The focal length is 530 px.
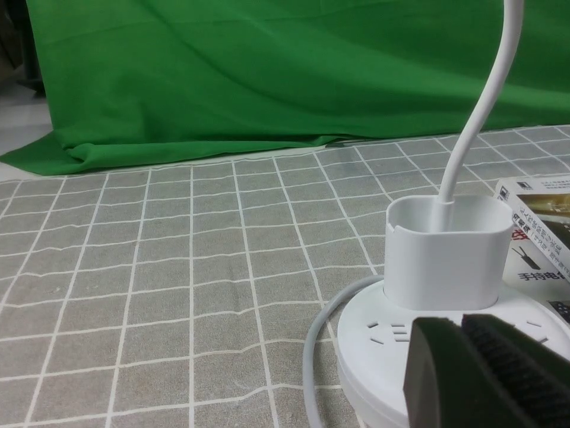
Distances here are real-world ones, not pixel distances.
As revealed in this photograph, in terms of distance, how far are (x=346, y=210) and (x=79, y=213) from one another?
26.0 cm

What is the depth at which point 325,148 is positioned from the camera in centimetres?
64.0

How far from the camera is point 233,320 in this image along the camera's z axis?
0.377m

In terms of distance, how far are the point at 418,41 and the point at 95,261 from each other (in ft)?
1.362

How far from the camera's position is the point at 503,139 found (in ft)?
2.051

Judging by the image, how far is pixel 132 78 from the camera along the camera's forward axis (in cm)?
59.1

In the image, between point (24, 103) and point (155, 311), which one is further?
point (24, 103)

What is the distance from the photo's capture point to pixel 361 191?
1.774 ft

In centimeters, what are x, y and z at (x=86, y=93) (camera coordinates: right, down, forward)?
(-22.2, -13.6, 59.2)

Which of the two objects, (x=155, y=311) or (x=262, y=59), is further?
(x=262, y=59)

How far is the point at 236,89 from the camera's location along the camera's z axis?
24.20 inches

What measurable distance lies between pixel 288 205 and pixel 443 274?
0.788 ft

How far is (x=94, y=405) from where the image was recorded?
314 mm

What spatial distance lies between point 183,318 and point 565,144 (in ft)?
1.520

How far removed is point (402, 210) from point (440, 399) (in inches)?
9.26

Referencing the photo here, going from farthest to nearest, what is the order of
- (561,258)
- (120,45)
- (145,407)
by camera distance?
(120,45)
(561,258)
(145,407)

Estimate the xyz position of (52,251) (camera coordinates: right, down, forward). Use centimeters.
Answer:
(-20.4, 3.3, 46.1)

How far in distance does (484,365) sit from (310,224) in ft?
1.286

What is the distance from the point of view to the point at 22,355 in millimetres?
351

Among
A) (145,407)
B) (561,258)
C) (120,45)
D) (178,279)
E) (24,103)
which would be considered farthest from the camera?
(24,103)

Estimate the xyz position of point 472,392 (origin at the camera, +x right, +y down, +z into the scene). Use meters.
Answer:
(0.031, 0.029, 0.091)

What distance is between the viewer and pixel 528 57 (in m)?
0.647
